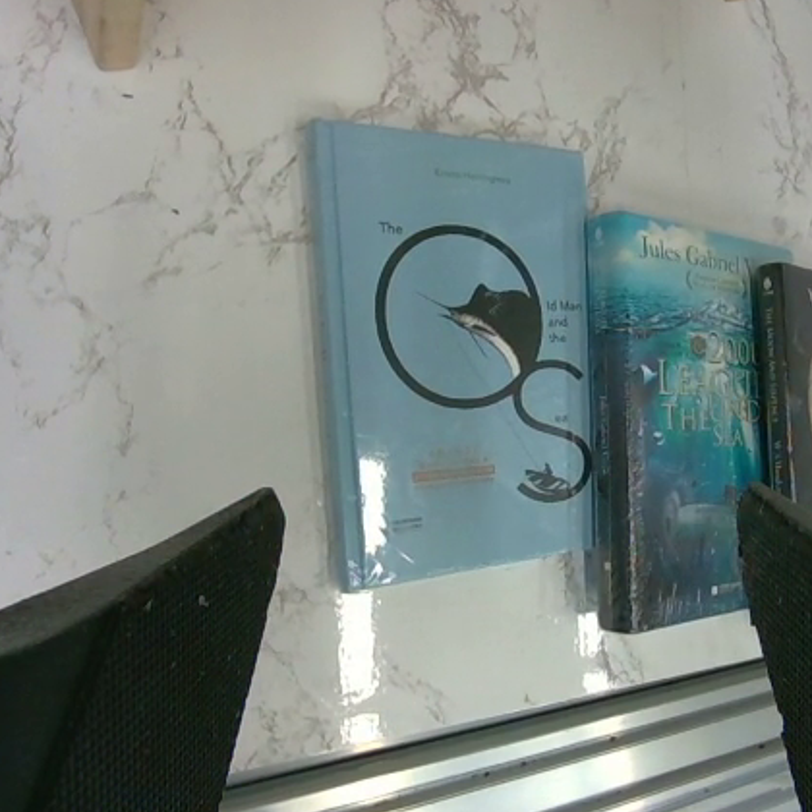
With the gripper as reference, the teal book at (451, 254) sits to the left.
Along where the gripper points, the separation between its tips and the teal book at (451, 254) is 212 mm.
